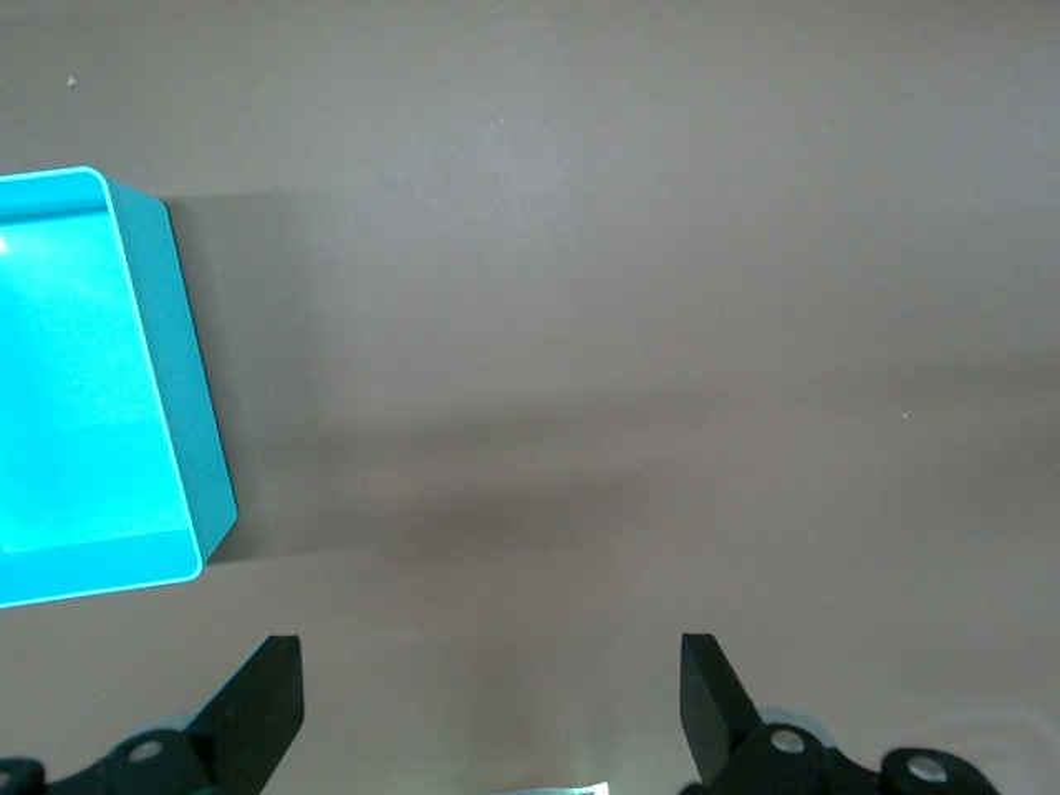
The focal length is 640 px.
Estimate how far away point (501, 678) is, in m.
0.662
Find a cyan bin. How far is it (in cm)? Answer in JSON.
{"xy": [116, 487], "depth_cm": 58.8}
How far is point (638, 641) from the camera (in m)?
0.662
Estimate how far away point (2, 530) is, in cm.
59.1
